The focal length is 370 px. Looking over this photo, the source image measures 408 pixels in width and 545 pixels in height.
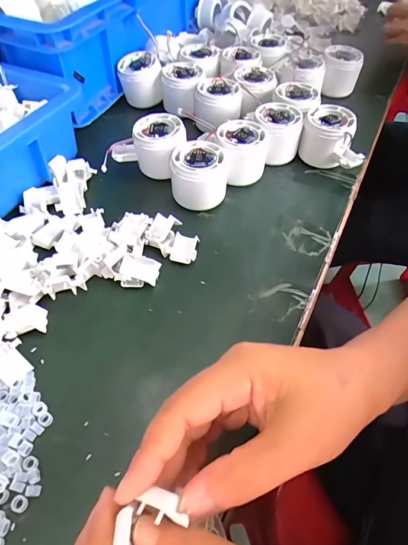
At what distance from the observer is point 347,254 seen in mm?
927

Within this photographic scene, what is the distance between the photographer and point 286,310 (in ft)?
1.06

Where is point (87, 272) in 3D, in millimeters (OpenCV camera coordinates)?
(-100, 0, 319)

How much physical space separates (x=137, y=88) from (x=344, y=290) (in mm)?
724

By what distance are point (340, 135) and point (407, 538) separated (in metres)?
0.40

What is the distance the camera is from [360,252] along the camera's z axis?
3.026 ft

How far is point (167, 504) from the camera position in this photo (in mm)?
164

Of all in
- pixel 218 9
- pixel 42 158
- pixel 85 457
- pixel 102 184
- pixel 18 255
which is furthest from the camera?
pixel 218 9

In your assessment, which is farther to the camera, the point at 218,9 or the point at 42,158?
the point at 218,9

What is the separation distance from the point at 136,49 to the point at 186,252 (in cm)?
34.6

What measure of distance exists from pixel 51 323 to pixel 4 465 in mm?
109

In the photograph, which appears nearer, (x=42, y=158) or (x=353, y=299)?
(x=42, y=158)

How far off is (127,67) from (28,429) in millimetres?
445

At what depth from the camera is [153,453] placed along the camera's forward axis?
17.1cm

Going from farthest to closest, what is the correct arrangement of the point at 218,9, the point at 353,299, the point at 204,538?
the point at 353,299 > the point at 218,9 > the point at 204,538

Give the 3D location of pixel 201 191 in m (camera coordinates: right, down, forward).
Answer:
(-0.003, -0.082, 0.376)

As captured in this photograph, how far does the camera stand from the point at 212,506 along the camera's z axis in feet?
0.54

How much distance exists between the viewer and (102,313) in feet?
1.05

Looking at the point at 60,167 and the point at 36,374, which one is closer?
the point at 36,374

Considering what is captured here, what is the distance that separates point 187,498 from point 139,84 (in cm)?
48.3

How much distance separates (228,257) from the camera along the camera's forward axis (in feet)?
1.18

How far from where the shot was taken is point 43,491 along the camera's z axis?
0.24 m

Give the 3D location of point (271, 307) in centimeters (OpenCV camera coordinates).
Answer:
(5.9, 3.1, 32.3)
